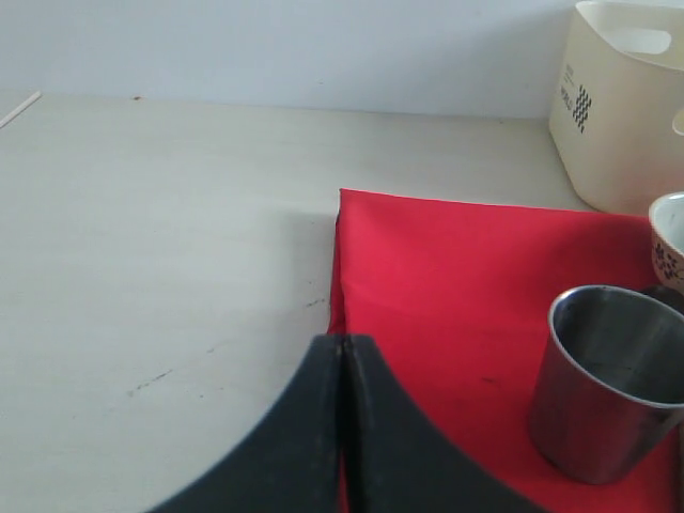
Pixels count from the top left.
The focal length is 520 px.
Operator: Which one is farther, camera-wise: the surface at column 214, row 382 or the surface at column 643, row 196? Answer in JSON.
Robot: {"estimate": "surface at column 643, row 196"}
Operator: How far from the surface at column 190, row 155 is the surface at column 561, row 249 in cm? Roughly is fine. Answer in JSON.
Robot: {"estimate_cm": 37}
Operator: distance the surface at column 314, row 255 and the surface at column 214, row 382
Report lengths in cm. Roughly is fine. Answer in JSON.
Robot: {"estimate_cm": 14}
